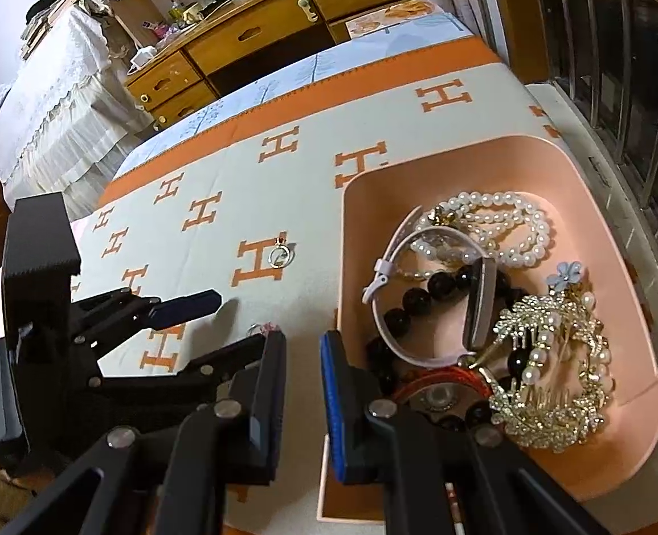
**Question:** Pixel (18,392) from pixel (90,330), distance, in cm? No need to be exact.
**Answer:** Approximately 9 cm.

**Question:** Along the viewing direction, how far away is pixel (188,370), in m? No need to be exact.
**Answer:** It's roughly 0.17 m from the lens.

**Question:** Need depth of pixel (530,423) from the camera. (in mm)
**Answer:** Around 112 mm.

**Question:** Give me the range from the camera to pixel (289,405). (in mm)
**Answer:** 188 mm or so.

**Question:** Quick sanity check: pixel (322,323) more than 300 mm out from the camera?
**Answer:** No.

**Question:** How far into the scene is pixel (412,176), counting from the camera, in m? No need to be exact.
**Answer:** Its depth is about 0.19 m.

